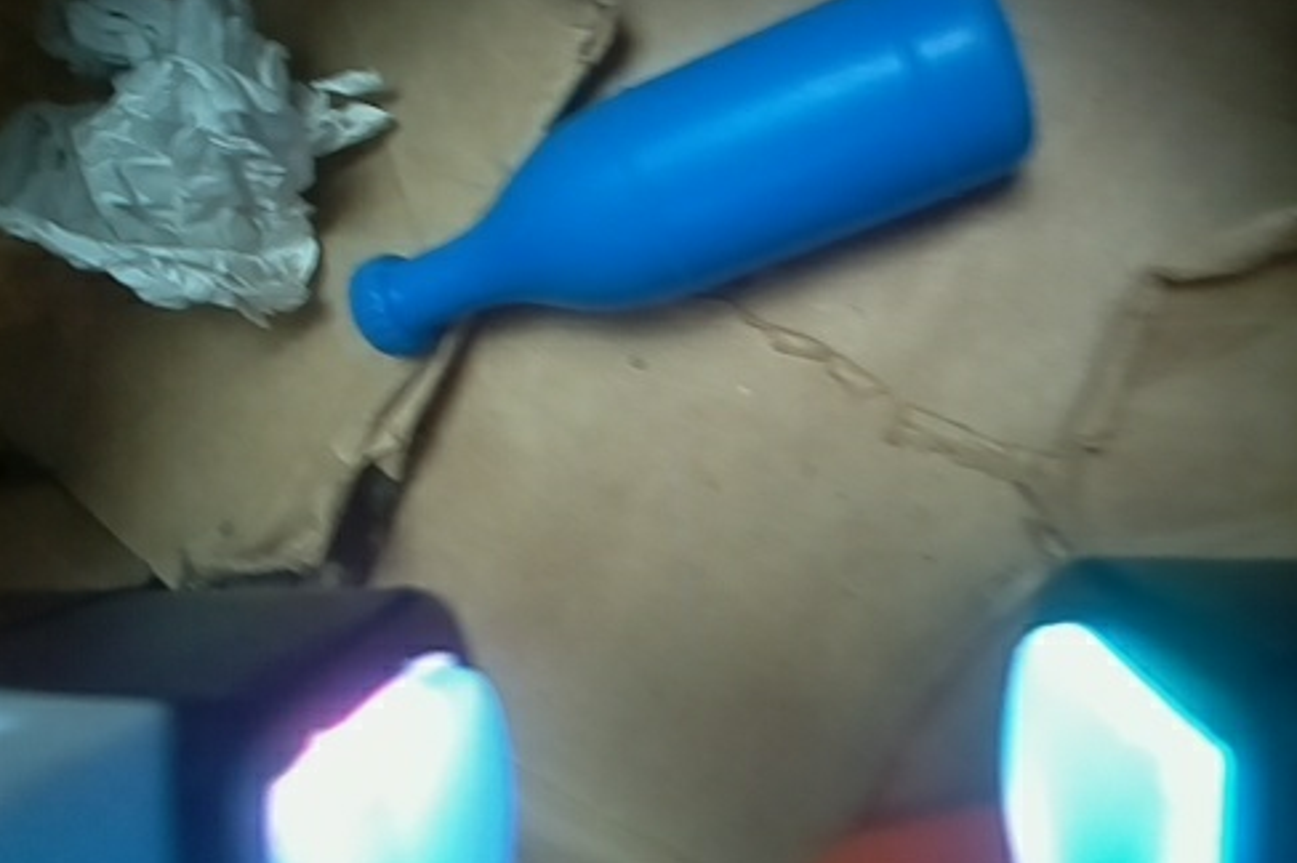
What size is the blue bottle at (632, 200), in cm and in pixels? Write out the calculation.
Real size: about 10.9 cm
Endpoints: (354, 312), (1015, 48)
Size in the image = sqrt((1015 - 354)^2 + (312 - 48)^2) = 712 px
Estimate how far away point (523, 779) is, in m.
0.159
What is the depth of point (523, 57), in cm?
15.7
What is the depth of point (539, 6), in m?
0.155
